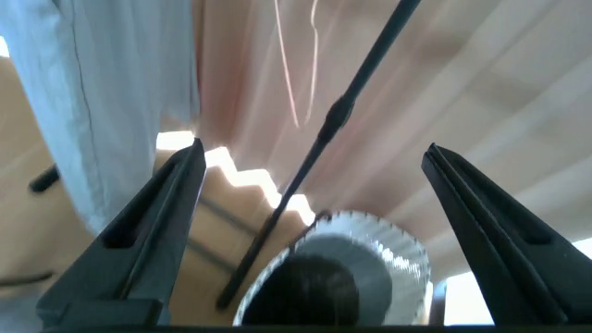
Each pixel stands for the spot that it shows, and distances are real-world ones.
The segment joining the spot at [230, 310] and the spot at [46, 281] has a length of 22 in.
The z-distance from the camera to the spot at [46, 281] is 34 in.
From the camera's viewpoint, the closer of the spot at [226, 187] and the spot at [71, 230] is the spot at [71, 230].
